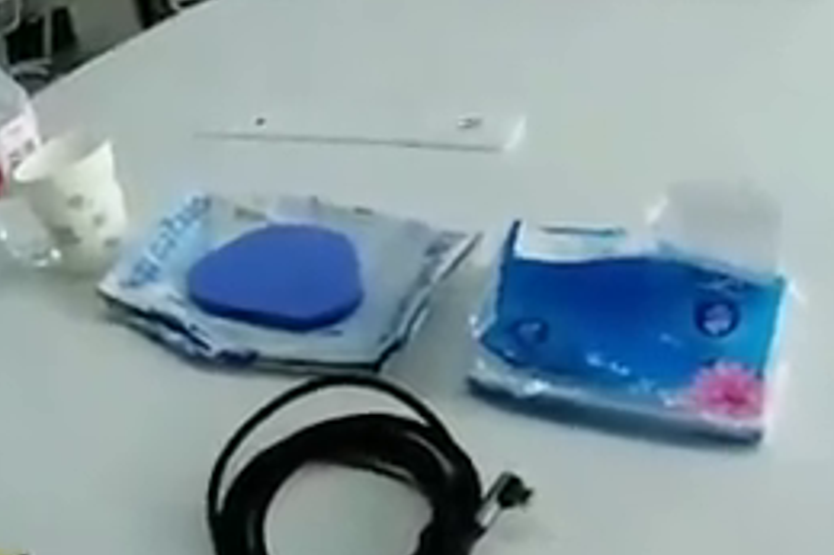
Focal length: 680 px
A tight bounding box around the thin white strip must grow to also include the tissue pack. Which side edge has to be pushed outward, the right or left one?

right

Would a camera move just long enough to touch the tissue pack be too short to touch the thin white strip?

yes

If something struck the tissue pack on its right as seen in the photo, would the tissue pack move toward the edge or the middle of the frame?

the middle

